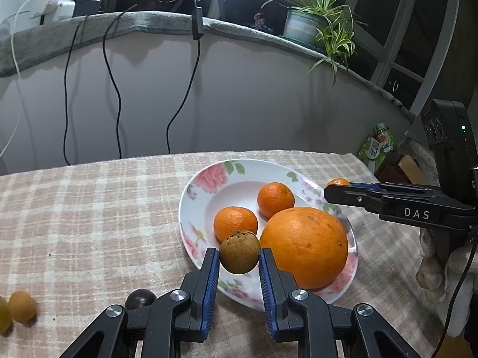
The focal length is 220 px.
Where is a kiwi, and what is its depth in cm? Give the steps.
Position in the image: (240, 250)
Opposite edges: (239, 231), (239, 274)
Size in pixels = 274 - 231 = 43 px
Physical size ≈ 2.5 cm
Depth = focal length · physical size / size in pixels = 220 · 2.5 / 43 = 12.8 cm
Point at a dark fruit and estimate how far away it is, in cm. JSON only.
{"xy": [141, 298], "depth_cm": 12.3}
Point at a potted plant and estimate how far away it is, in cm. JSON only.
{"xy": [314, 24], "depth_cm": 38.9}
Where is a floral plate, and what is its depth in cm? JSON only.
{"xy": [234, 182], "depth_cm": 23.6}
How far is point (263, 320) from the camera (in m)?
0.151
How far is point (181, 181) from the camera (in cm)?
24.6
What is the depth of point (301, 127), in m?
0.586
